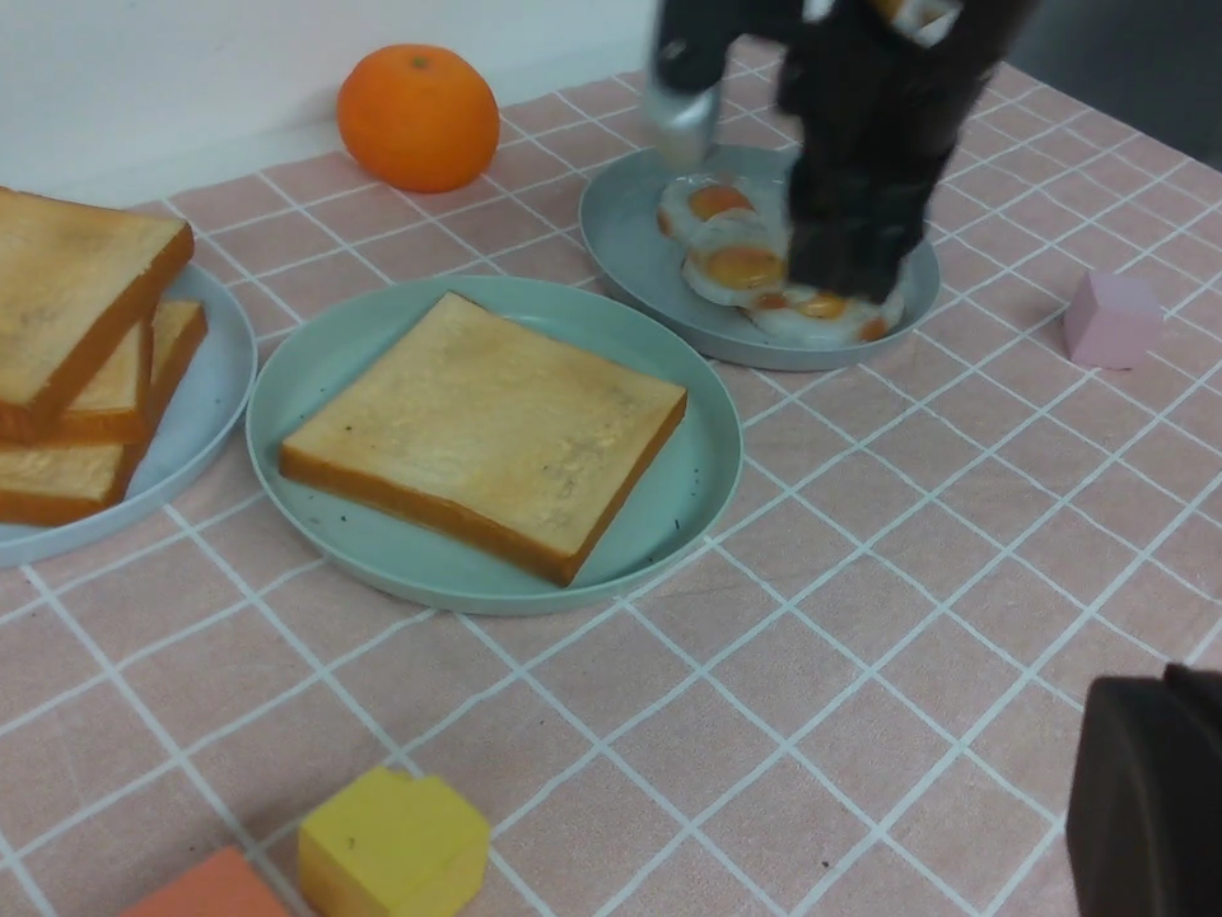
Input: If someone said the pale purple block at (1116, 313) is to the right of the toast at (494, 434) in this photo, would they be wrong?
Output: no
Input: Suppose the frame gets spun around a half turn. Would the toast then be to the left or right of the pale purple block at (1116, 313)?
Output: right
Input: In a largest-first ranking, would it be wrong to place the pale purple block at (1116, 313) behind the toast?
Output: no
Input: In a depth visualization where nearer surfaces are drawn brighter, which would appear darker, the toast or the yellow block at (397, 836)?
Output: the toast
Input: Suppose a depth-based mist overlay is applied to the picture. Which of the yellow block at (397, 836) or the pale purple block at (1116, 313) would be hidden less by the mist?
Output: the yellow block
